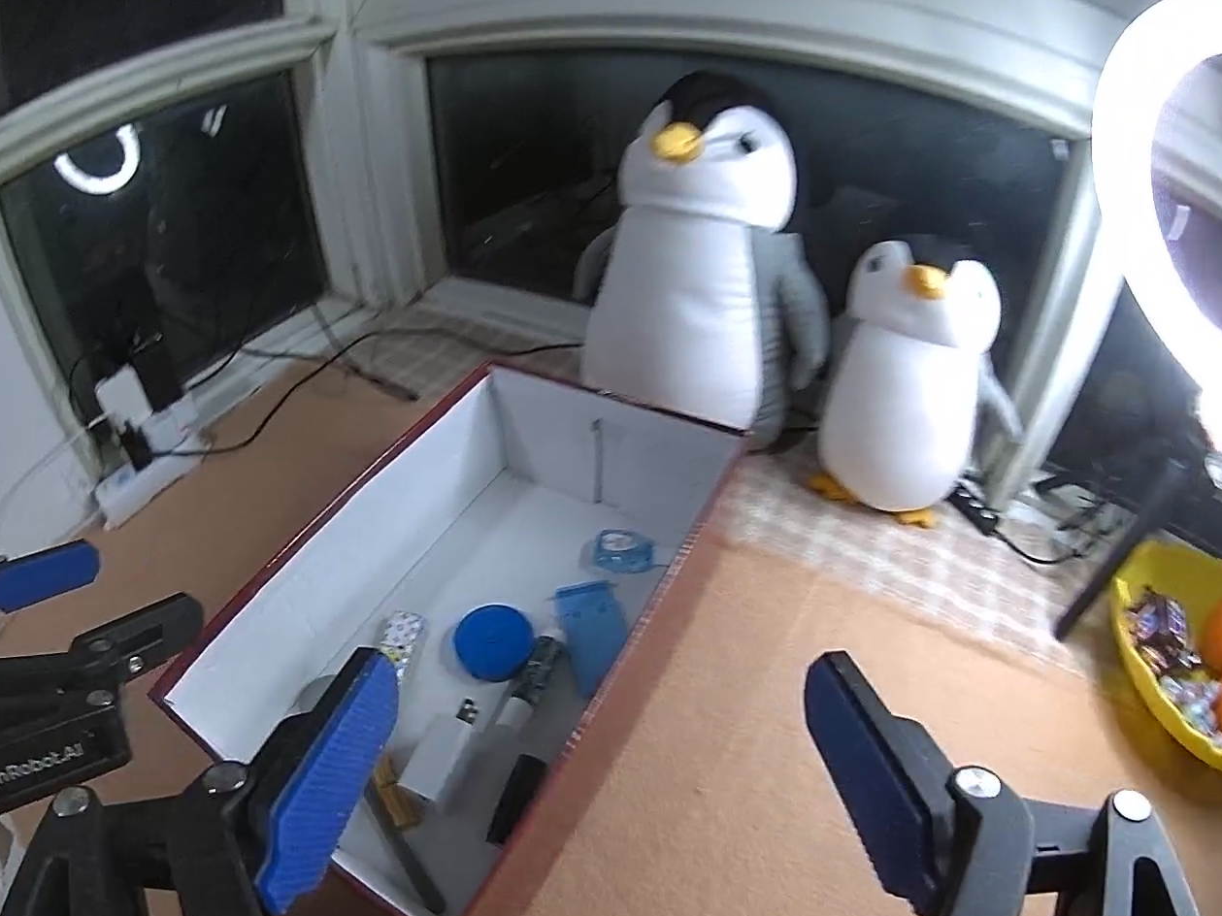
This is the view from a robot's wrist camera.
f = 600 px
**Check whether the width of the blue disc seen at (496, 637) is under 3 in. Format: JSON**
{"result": true}

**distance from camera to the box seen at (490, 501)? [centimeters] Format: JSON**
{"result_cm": 45.2}

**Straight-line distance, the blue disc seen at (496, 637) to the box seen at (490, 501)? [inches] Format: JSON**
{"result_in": 5.2}

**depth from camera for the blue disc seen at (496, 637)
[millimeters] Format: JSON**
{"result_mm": 351}

